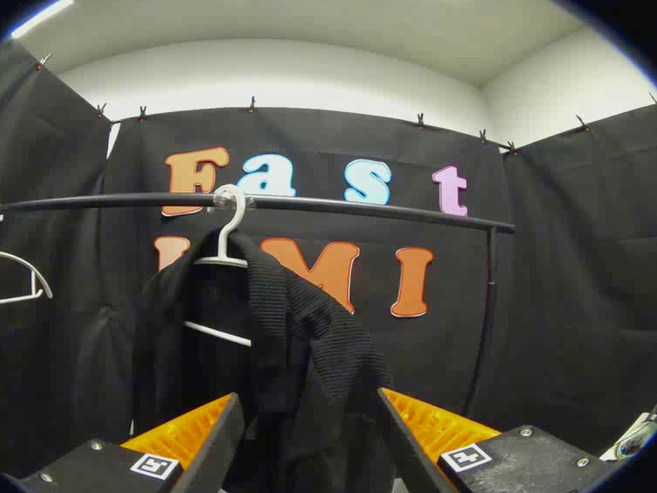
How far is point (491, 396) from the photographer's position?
1123 mm

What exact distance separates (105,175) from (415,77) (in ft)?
6.758

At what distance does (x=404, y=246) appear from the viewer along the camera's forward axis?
117.1cm

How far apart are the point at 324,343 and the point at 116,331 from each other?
1.213 meters

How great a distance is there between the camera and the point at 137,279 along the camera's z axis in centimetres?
101.2

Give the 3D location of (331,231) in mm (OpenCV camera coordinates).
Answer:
(13, -68, 1121)

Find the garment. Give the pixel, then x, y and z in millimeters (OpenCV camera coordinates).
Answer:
(300, 381), at (-24, 141, 229)

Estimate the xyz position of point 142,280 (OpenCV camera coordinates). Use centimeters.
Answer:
(-81.6, 15.7, 101.8)

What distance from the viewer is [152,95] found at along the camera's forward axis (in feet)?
3.553

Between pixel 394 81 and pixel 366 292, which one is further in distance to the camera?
pixel 394 81

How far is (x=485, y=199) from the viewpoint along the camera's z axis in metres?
1.314

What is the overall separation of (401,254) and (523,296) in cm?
80.2

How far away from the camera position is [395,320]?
1109mm

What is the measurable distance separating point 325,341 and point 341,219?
0.937 metres

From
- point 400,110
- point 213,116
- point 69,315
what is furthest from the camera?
point 400,110

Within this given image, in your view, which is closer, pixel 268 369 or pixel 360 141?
pixel 268 369

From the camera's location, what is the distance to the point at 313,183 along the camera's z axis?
115.9 cm

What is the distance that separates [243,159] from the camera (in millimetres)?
1126
